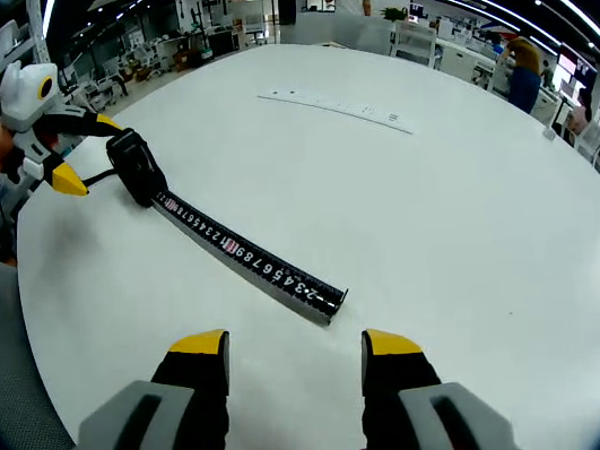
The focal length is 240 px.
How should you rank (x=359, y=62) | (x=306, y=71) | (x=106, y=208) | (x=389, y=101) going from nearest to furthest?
(x=106, y=208) < (x=389, y=101) < (x=306, y=71) < (x=359, y=62)

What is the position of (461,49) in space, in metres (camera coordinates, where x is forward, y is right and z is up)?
(1.716, 1.879, 2.018)

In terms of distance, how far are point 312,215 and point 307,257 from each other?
0.046m

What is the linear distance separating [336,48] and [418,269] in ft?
3.065

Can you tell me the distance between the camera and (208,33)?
11.276 feet

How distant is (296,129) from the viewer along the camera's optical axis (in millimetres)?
330

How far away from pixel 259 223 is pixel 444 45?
9.825ft

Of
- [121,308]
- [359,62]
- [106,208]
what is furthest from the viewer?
[359,62]

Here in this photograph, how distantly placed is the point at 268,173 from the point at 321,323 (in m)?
0.176

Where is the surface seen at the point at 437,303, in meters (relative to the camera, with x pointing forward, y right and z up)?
(0.169, 0.115, -0.066)

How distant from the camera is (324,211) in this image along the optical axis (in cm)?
23.2

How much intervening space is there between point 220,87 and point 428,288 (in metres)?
0.577

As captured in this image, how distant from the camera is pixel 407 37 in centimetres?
187.1

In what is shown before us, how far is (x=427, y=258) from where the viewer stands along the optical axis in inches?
7.69

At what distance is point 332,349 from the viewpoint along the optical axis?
0.507 feet

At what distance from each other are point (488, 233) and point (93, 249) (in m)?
0.465

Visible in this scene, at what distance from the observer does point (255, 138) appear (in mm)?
320

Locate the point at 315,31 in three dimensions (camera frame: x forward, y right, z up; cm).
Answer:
(81.4, 7.3, 86.7)

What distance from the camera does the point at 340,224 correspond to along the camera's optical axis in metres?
0.222

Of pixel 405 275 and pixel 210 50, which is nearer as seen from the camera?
pixel 405 275

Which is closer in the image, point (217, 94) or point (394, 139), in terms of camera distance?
point (394, 139)

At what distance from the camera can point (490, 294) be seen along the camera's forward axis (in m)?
0.166

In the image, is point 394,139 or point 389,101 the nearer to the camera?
point 394,139
